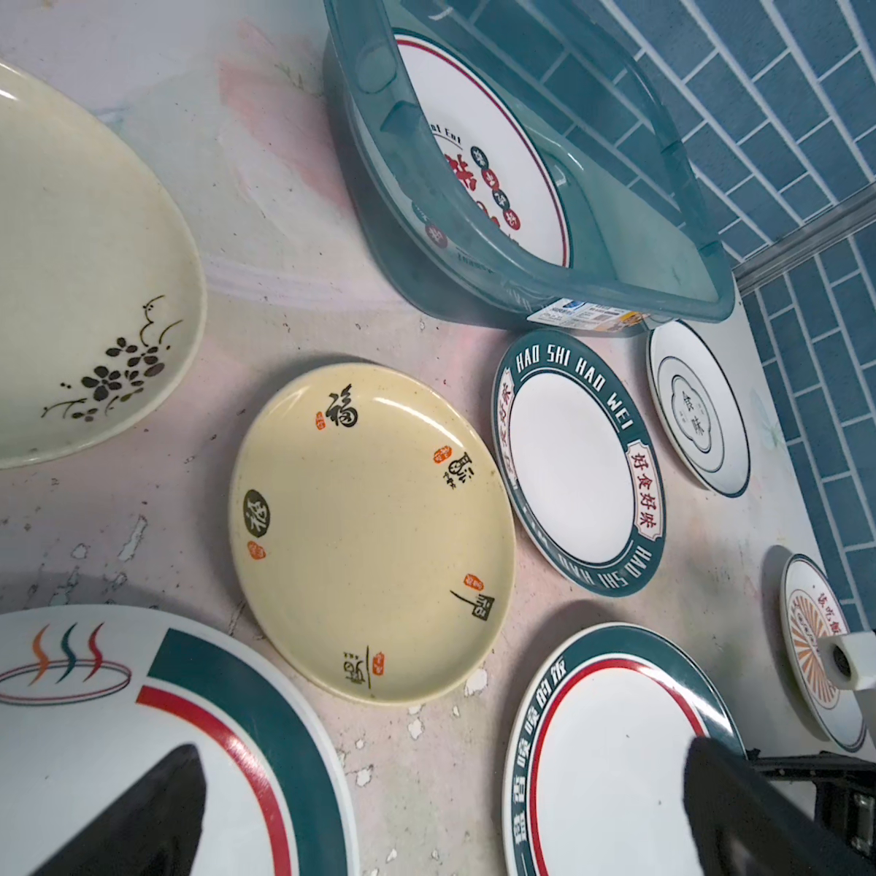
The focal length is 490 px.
Tell me how the hand must move, in its own frame, to be at the teal plastic bin at (x=444, y=250). (in cm)
0.1 cm to the left, 6.9 cm up, 20.0 cm forward

